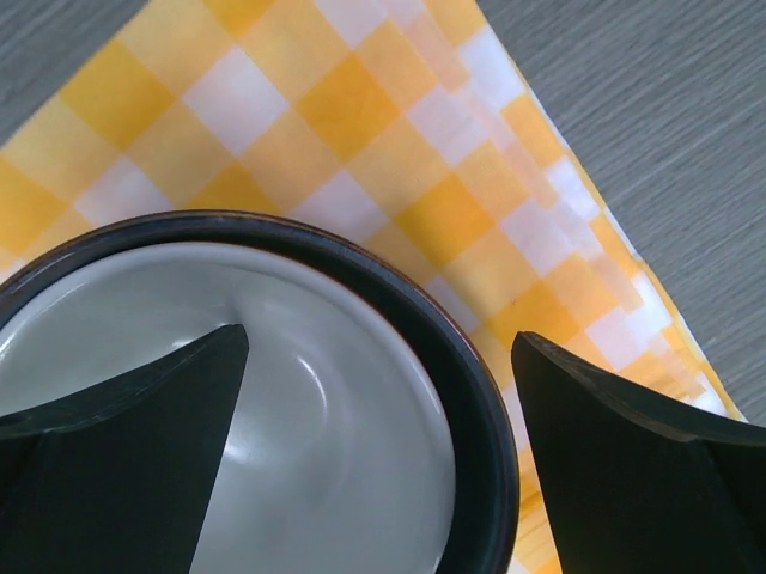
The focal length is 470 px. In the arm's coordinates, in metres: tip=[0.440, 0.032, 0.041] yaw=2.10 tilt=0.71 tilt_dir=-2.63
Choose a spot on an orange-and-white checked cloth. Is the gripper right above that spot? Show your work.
Orange-and-white checked cloth: pixel (381, 122)
Going straight down, the gripper lands at: (376, 342)
Offset right in the picture ~ 0.001 m
Offset up in the picture ~ 0.070 m
Picture right, in the arm's axes = (cos(yaw), sin(yaw)) = (cos(2.10), sin(2.10)) = (-0.505, 0.863)
Picture up, in the arm's axes = (-sin(yaw), cos(yaw)) = (-0.863, -0.505)
Move = offset right * picture right + offset up * picture up = 0.001 * (-0.505, 0.863) + 0.070 * (-0.863, -0.505) = (-0.061, -0.034) m
Goal = tip + move = (0.440, 0.032) + (-0.061, -0.034) = (0.379, -0.002) m
Distance to move = sqrt((-0.061)**2 + (-0.034)**2) = 0.070 m
Lined up (within 0.02 m)? 0.070 >= 0.02, so no
